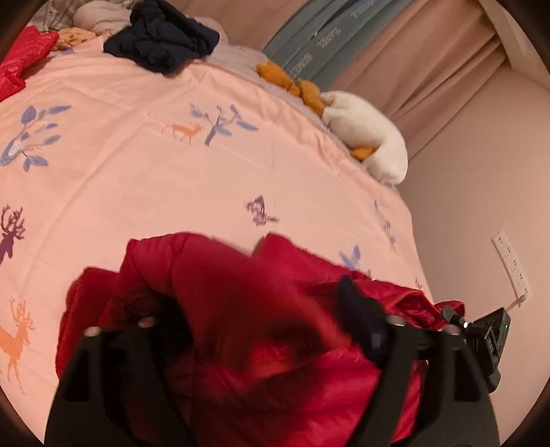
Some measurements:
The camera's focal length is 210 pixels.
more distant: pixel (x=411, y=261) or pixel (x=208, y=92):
Pixel (x=411, y=261)
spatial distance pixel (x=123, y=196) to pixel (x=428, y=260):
1364 mm
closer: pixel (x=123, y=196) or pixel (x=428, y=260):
Pixel (x=123, y=196)
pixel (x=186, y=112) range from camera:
339 mm
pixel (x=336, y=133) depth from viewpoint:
747 mm
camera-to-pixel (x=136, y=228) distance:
172 mm
